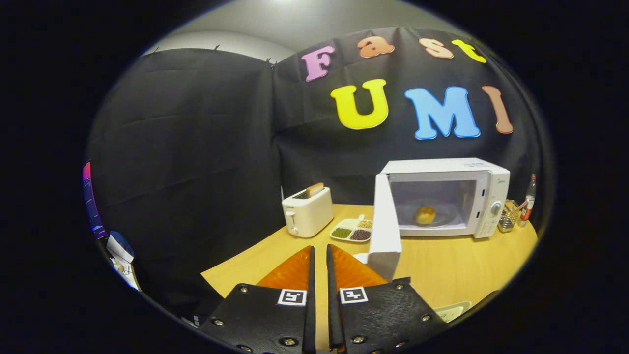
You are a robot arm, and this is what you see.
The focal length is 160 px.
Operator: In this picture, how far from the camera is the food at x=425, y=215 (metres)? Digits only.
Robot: 0.409
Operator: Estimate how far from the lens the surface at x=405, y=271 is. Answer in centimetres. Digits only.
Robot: 29.4
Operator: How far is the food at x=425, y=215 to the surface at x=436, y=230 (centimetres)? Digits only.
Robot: 7.1
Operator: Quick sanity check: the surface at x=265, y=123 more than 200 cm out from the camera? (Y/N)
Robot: N
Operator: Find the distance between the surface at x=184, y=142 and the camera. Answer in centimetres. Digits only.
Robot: 51.6
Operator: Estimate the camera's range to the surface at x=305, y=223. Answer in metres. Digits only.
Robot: 0.528
